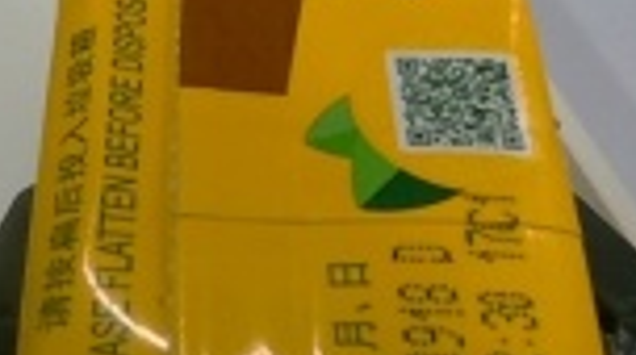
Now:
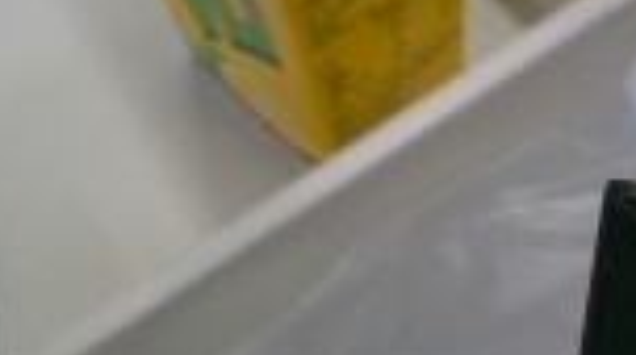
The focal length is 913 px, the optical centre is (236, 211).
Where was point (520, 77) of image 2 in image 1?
out of view
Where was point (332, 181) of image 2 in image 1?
out of view
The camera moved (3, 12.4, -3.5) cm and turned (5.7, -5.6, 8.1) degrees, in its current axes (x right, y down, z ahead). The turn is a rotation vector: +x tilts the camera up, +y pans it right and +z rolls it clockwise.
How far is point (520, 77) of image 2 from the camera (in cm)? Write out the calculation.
Same point in image 1: out of view, so can't triangulate
Depth ≈ 14.3 cm
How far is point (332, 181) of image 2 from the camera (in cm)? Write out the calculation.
Same point in image 1: out of view, so can't triangulate
Depth ≈ 13.8 cm
